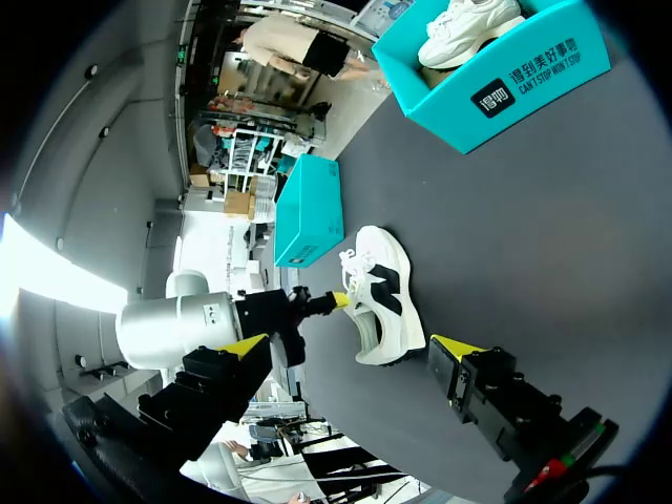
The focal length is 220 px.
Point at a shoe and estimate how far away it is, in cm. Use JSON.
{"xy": [386, 306], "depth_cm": 36.8}
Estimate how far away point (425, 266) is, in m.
0.39
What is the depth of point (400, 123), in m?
0.45
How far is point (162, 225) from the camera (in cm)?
365.5
